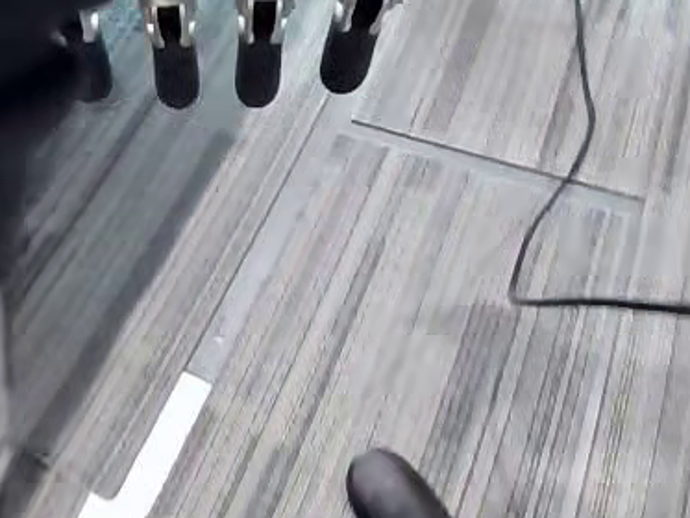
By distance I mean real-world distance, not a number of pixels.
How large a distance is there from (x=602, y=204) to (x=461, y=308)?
0.607 feet

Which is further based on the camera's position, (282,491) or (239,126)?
(239,126)

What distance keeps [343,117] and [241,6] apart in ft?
1.774

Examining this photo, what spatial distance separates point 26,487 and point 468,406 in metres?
0.422

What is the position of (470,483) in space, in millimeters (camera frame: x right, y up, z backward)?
(105, -193, -542)

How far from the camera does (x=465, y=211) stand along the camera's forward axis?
2.101 ft

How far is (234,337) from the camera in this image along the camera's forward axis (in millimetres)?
585

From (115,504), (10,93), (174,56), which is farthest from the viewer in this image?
(115,504)

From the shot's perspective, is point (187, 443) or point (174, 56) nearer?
point (174, 56)

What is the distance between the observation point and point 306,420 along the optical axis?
0.558 meters

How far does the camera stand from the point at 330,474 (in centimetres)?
54.2

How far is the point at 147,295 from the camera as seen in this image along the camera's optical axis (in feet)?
1.973

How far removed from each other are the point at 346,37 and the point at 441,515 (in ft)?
1.501

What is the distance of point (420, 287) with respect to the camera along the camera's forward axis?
0.608m

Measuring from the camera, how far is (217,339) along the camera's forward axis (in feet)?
1.915

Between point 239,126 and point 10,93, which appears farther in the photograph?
point 239,126

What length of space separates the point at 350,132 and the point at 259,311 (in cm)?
24.1

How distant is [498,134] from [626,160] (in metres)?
0.128

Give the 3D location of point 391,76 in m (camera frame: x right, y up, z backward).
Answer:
(0.055, 0.223, -0.712)

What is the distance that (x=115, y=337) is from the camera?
0.581 metres

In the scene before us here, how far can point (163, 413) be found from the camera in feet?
1.820

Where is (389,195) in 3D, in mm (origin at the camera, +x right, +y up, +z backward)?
(47, 71, -650)

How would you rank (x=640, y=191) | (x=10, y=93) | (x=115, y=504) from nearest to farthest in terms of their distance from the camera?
(x=10, y=93), (x=115, y=504), (x=640, y=191)
